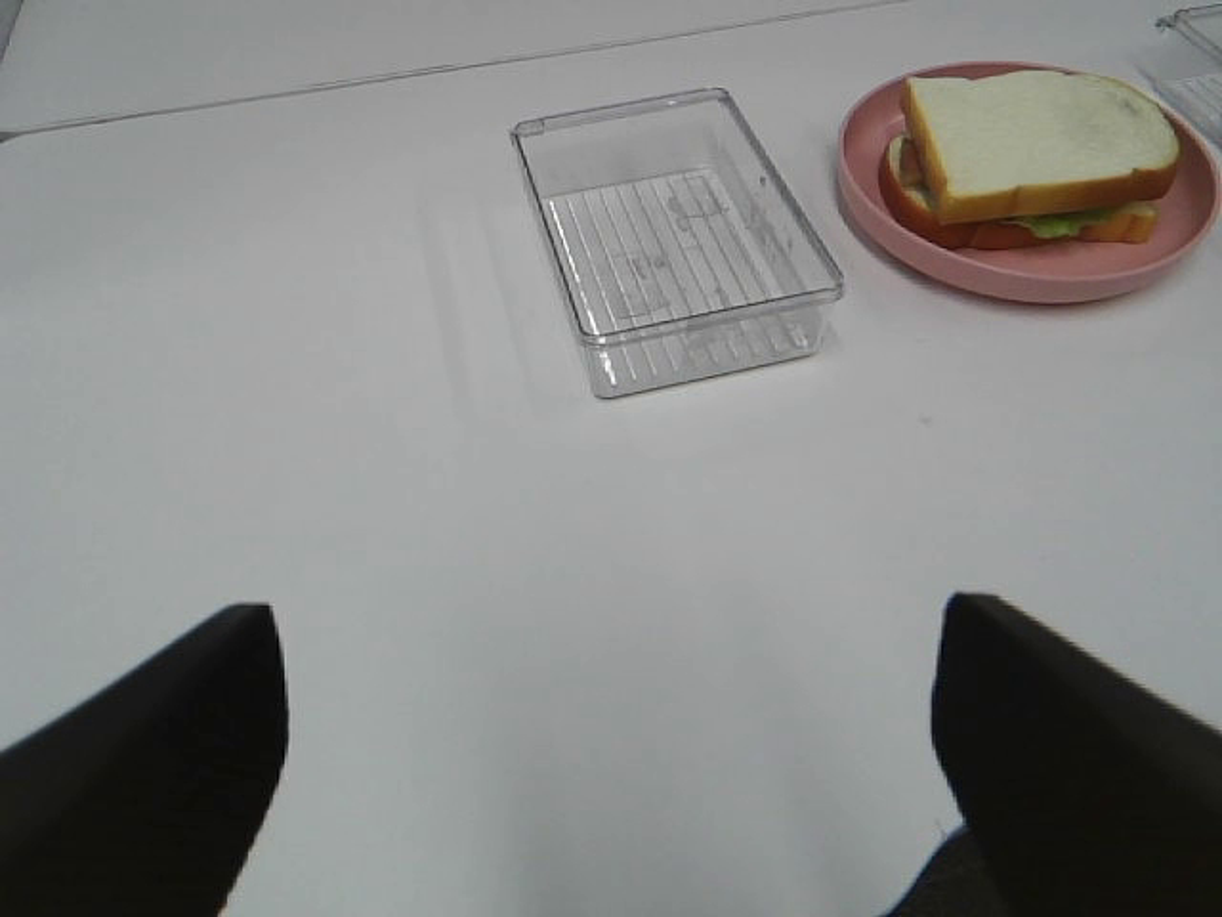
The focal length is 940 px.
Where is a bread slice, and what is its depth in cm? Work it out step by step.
Location: (1024, 142)
Edges: (919, 150), (1177, 136)
Span in the image = sqrt((1177 - 919)**2 + (150 - 136)**2) = 258 px
Actual span ~ 13.6 cm
Distance from the camera = focal length * actual span / span in the image = 940 * 13.6 / 258 = 49.6 cm
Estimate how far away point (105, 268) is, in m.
0.553
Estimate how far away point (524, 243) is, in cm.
55.8
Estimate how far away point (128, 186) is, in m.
0.606
